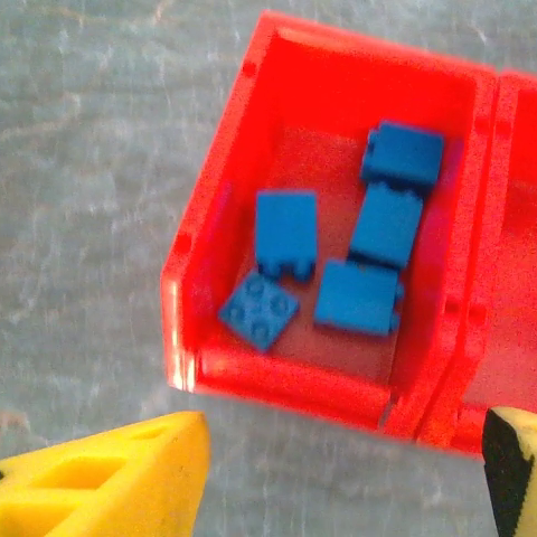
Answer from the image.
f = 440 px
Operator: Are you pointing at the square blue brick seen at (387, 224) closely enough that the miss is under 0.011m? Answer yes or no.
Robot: No
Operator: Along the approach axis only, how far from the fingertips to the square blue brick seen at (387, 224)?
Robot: 6.0in
